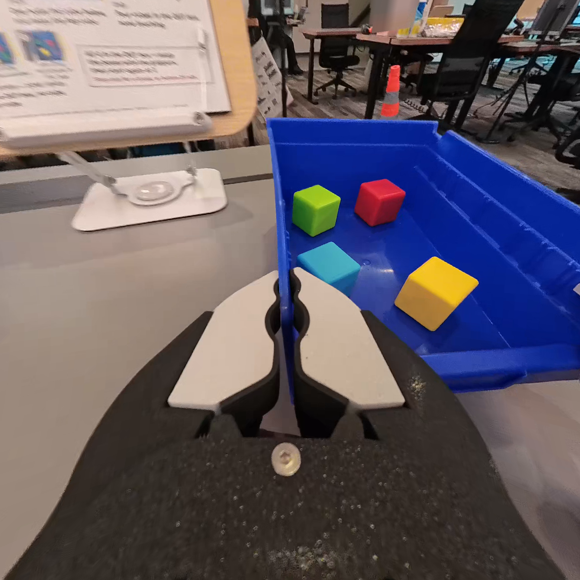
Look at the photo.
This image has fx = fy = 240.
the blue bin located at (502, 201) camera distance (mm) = 212
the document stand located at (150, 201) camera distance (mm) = 395
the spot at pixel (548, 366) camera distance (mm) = 136
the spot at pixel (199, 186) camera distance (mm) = 438
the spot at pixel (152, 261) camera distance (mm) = 313
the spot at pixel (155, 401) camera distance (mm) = 64
